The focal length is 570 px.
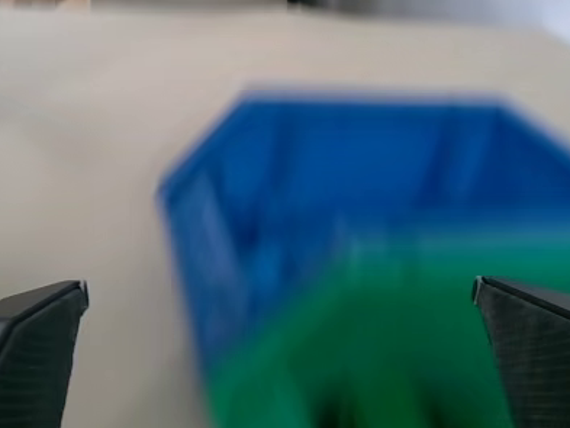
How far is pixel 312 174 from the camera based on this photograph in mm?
281

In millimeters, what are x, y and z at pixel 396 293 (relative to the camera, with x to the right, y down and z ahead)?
(31, 23, 163)

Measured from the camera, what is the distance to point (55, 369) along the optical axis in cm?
8.3

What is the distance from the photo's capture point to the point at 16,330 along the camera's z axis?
0.236ft

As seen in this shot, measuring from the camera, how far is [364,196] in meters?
0.296

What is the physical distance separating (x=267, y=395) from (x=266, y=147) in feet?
0.427

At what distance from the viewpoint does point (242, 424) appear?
0.547ft

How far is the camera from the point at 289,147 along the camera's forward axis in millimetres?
269

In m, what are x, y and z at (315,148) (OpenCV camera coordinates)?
(0.014, -0.031, 0.275)

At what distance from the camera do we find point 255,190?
0.273 m

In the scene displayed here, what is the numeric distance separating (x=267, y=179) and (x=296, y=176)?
0.048 ft

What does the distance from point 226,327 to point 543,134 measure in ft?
0.606

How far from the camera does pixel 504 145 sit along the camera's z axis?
0.299 m

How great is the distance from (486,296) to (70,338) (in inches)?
2.80

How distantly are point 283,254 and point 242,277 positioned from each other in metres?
0.057

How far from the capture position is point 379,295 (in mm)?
161

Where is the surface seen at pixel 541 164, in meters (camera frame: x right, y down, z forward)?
(0.121, -0.023, 0.278)

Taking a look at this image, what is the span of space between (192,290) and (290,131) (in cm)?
9.0
